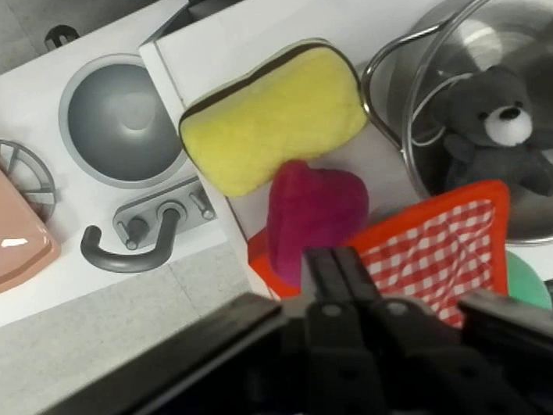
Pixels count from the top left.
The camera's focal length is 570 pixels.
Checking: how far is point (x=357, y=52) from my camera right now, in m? roughly 0.29 m
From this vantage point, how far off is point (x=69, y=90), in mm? roughly 681 mm
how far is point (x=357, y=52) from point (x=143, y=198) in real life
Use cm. roughly 50 cm
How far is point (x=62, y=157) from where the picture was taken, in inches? roughly 28 in
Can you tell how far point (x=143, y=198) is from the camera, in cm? roughly 74 cm
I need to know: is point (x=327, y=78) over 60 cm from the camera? no
